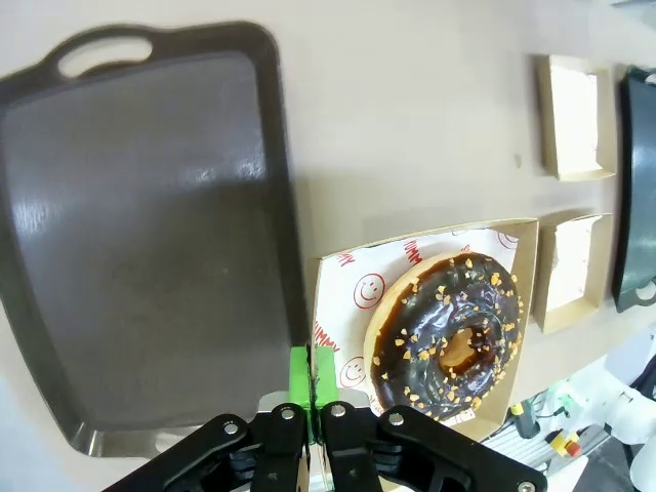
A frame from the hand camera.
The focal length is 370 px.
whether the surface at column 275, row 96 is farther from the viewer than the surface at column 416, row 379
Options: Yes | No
Yes
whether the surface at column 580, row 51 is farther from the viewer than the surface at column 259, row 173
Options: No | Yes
Yes
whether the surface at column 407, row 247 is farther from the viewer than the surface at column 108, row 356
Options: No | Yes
No
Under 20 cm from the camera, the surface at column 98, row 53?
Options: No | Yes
No
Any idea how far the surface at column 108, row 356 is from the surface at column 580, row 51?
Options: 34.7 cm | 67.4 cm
67.4 cm
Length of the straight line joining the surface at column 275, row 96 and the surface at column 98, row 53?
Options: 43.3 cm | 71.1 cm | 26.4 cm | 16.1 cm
16.1 cm
